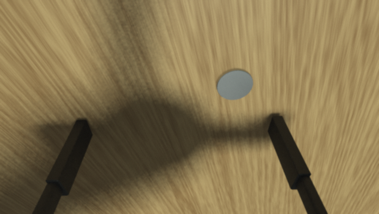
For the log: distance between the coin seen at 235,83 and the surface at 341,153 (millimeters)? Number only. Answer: 105
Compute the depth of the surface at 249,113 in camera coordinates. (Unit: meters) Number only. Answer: 0.131
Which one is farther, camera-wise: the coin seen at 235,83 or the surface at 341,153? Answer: surface at 341,153
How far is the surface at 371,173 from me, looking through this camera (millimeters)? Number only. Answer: 176
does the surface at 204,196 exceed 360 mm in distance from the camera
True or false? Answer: False
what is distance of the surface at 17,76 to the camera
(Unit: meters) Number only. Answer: 0.109
